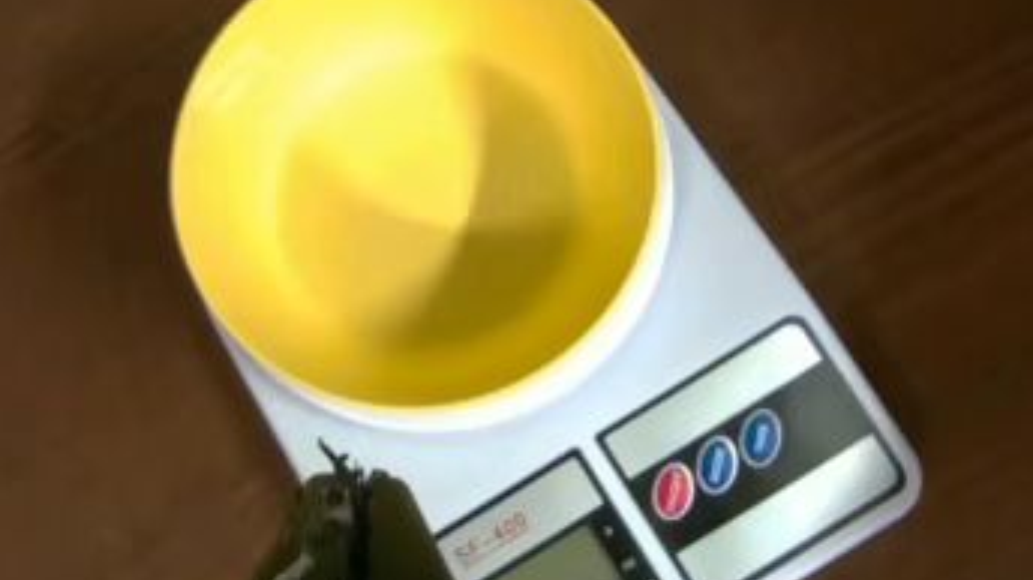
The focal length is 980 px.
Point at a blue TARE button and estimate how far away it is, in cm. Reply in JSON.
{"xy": [716, 452], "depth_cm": 27.4}
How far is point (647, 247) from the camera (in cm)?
22.4
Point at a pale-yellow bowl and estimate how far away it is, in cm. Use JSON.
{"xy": [421, 145], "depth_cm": 28.3}
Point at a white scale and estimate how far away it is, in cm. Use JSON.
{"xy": [644, 506], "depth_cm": 27.4}
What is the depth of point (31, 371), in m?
0.328
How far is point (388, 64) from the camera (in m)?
0.283
